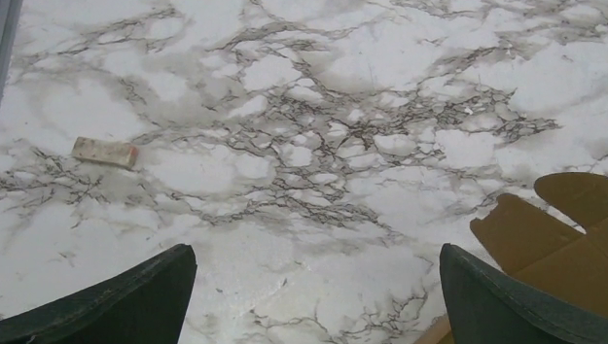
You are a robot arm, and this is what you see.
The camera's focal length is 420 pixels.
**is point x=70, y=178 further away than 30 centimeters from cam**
Yes.

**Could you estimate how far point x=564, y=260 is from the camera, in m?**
About 0.221 meters.

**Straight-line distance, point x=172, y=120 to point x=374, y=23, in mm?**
About 231 millimeters.

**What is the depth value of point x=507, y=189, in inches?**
About 14.7 inches.

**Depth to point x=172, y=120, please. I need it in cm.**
About 42.0 centimeters.

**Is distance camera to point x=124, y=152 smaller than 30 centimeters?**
No.

